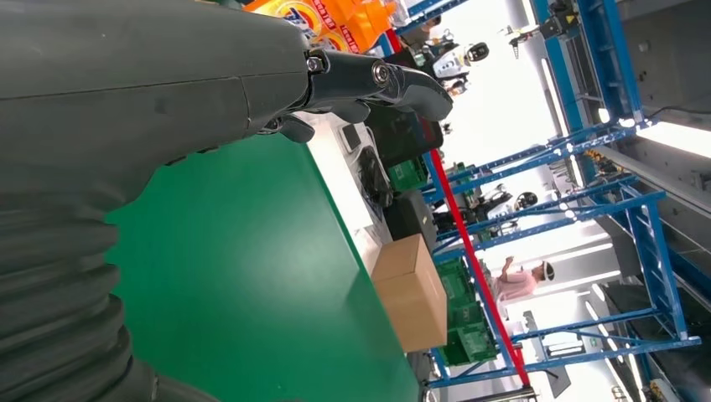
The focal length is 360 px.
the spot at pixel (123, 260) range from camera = 0.369 m
